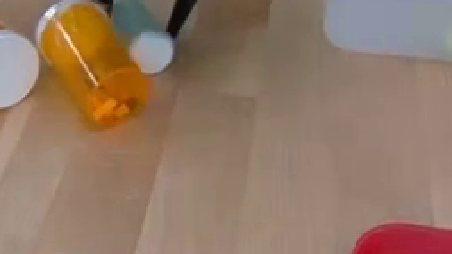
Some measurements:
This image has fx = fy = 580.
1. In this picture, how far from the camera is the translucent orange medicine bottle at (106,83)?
318 millimetres
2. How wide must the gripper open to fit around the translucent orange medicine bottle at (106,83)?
40 millimetres
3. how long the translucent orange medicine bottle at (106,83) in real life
74 millimetres
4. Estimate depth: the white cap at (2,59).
323 millimetres
